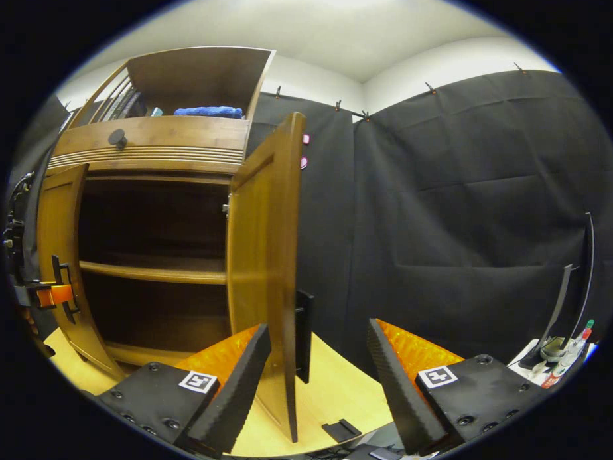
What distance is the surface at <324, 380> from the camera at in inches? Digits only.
18.4
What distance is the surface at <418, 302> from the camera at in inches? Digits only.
30.1
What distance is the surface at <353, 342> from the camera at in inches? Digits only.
40.4
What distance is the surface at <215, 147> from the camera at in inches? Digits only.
14.8
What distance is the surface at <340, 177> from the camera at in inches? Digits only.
43.7
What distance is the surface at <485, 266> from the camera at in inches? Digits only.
21.7
